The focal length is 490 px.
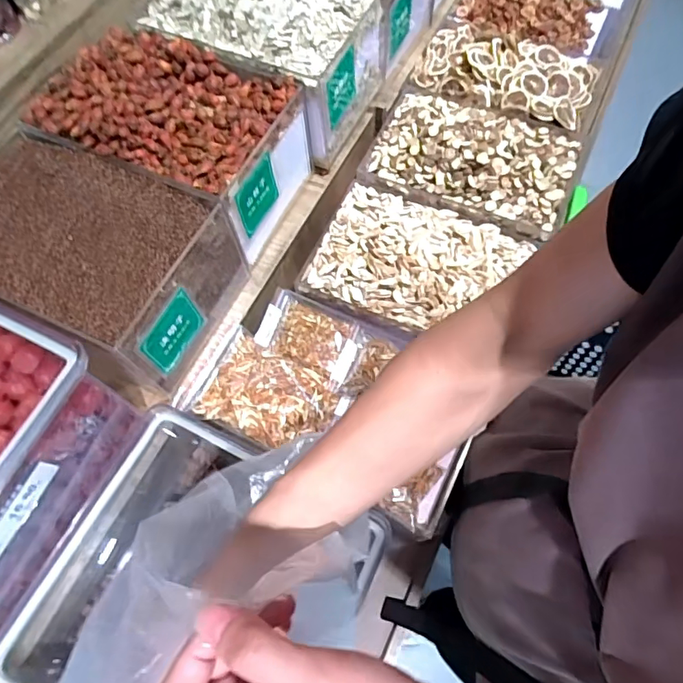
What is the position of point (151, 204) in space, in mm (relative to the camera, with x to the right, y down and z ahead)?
(-210, -151, 536)

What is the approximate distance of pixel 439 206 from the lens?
2.346 ft

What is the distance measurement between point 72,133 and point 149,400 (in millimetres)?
329

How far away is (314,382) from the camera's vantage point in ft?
1.98

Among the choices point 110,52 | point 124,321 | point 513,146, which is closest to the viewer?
point 124,321

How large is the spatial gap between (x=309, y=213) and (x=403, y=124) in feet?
0.68

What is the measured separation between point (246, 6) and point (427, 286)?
432 mm

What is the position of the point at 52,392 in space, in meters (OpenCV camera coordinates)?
(-0.247, 0.044, 0.416)

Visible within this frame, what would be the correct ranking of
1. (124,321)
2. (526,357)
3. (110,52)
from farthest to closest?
1. (110,52)
2. (124,321)
3. (526,357)

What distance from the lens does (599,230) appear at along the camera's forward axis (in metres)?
0.26

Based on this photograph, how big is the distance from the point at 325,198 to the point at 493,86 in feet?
1.08

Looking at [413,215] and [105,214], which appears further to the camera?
[413,215]

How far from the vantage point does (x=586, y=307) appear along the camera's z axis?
27.5cm

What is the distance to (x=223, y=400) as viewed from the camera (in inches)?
23.23

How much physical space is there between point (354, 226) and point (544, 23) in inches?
23.45

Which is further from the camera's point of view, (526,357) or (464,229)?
(464,229)

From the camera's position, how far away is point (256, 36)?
24.76 inches

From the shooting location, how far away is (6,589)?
0.47 m

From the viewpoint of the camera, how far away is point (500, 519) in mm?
415

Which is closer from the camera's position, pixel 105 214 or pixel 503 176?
pixel 105 214

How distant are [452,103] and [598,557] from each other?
700 mm

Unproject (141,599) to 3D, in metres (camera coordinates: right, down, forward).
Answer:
(-0.097, 0.125, 0.237)

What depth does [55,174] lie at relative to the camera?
1.800 feet
